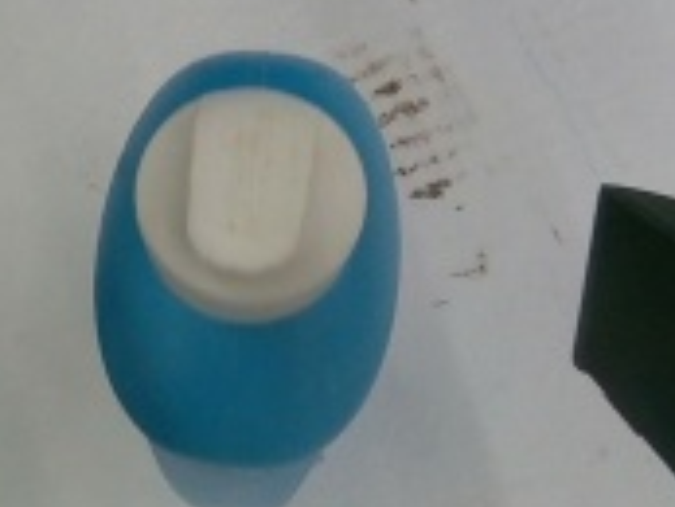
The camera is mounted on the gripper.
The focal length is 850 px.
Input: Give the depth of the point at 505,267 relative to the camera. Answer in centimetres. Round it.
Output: 32 cm.
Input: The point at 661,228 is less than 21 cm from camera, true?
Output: Yes.
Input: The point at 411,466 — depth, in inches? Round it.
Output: 12 in.
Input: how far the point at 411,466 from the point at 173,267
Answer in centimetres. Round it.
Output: 19 cm.
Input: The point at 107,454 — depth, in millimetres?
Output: 284 mm.
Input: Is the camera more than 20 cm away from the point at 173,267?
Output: No.
